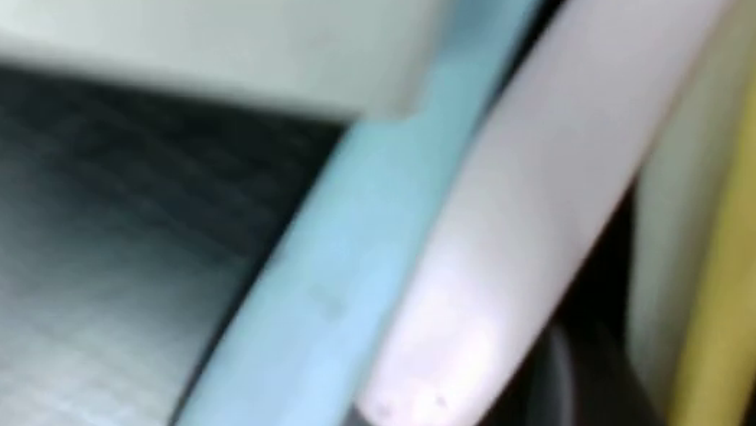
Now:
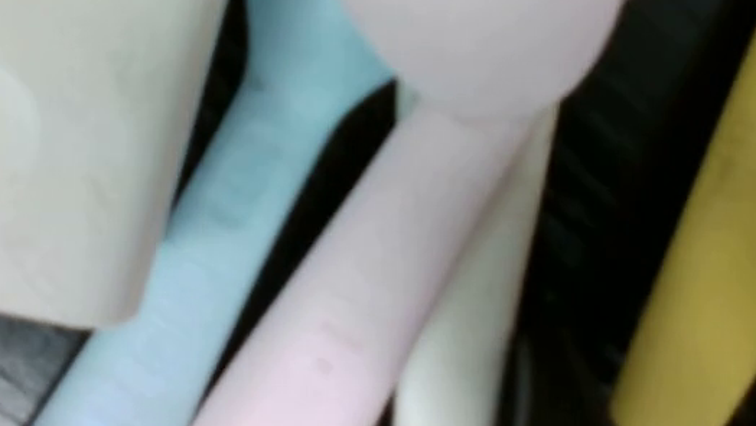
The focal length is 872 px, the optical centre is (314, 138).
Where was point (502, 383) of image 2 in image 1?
on the gripper
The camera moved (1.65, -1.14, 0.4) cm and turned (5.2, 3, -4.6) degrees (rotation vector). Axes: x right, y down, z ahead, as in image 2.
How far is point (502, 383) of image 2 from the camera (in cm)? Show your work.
In image 1: it moves with the camera, so can't triangulate
Depth by eye ≈ 10.7 cm
